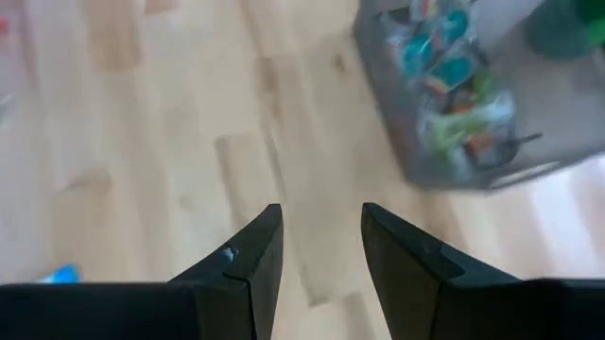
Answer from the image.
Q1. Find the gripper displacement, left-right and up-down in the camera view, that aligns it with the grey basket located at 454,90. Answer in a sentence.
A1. Shift it 12.1 cm right and 2.5 cm up.

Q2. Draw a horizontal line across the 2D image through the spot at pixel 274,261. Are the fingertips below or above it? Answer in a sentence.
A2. The fingertips appear above the spot at pixel 274,261 in the 2D image.

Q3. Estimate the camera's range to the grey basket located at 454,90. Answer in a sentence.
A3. I'd estimate 26.4 cm.

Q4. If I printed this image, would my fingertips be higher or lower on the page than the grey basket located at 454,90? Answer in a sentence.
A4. In the image, the fingertips appear lower than the grey basket located at 454,90.

